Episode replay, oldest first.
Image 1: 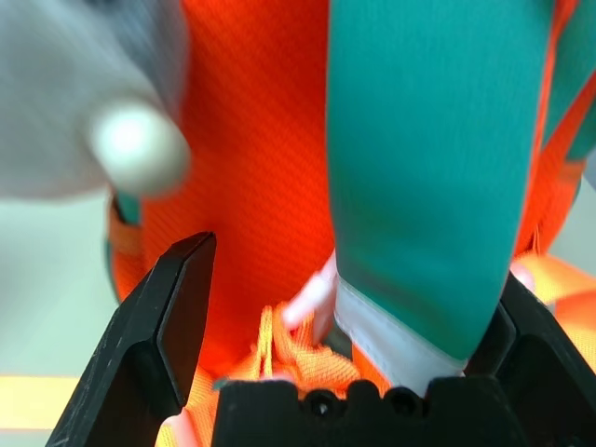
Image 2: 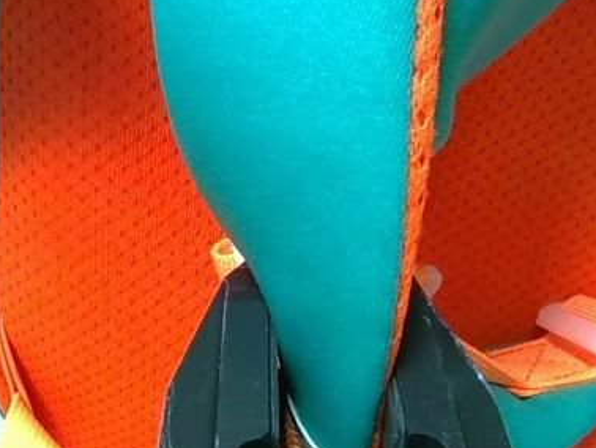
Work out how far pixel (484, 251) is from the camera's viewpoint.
~13.5 cm

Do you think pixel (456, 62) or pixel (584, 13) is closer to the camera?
pixel (456, 62)

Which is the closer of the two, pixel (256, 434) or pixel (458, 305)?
pixel (256, 434)

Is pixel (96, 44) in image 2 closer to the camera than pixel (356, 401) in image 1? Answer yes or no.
no

